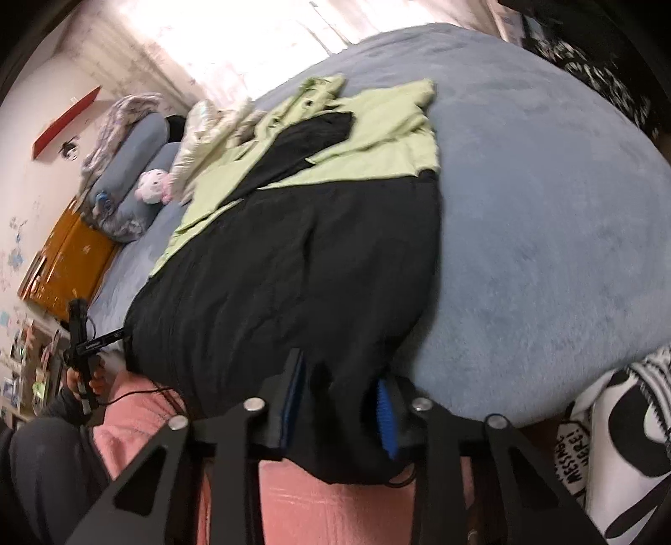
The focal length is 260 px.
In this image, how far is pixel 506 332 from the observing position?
104mm

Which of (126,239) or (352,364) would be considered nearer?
(352,364)

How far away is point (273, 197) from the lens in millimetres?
293

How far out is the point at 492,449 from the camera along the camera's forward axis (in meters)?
0.051

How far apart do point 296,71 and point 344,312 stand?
5.284ft

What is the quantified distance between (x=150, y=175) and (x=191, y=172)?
0.496 m

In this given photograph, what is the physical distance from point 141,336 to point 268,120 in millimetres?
578

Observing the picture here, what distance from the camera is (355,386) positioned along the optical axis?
0.107 m

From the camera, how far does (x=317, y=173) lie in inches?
11.17

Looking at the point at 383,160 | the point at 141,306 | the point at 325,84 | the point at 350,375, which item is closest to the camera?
the point at 350,375

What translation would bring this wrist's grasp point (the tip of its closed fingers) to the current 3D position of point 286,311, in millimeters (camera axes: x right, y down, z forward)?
(-33, -22, 31)

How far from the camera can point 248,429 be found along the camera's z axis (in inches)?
2.54

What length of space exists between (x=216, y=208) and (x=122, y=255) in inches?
44.80

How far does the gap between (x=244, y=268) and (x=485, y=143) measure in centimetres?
24.8

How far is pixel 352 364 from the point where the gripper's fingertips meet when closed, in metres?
0.016

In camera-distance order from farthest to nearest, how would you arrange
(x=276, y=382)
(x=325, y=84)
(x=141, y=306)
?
(x=325, y=84) > (x=141, y=306) > (x=276, y=382)

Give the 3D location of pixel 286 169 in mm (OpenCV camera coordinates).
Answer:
(-74, -173, 344)

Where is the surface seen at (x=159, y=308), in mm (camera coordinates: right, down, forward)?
(-255, 30, 307)

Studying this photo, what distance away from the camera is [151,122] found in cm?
88.6

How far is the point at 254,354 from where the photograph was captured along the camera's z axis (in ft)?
0.520

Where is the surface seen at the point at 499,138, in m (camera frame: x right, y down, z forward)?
(0.147, -0.135, 0.170)

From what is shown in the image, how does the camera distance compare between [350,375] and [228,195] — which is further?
[228,195]

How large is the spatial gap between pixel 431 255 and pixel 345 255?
5.4 cm

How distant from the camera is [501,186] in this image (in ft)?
0.477

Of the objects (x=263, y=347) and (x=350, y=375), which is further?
(x=263, y=347)

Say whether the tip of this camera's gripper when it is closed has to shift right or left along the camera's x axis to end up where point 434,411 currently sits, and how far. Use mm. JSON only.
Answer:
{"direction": "right", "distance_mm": 30}

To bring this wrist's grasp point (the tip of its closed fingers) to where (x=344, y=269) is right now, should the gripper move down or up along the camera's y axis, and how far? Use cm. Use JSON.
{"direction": "up", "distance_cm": 4.8}
